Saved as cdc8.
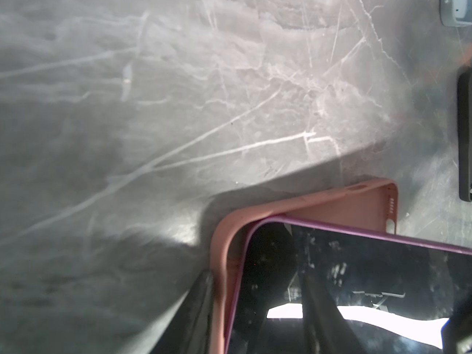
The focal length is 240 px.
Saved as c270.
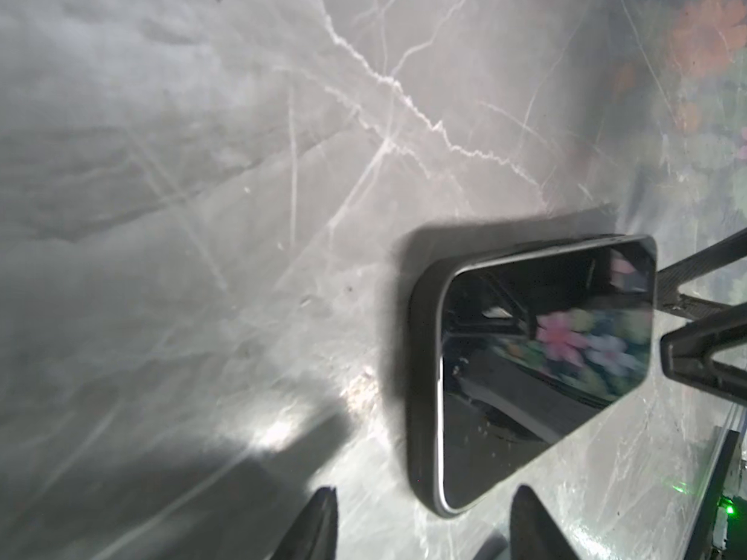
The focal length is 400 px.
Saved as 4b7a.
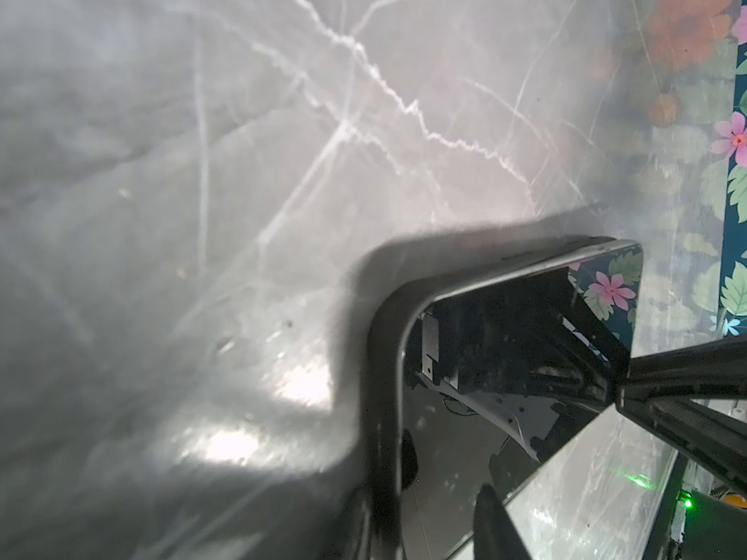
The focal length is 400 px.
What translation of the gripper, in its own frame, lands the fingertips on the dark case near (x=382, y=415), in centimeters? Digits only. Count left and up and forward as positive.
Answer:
[0.9, 2.1, 0.8]
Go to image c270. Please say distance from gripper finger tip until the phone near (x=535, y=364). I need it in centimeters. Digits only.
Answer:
6.4
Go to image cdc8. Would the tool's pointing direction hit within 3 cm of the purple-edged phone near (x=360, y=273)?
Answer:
No
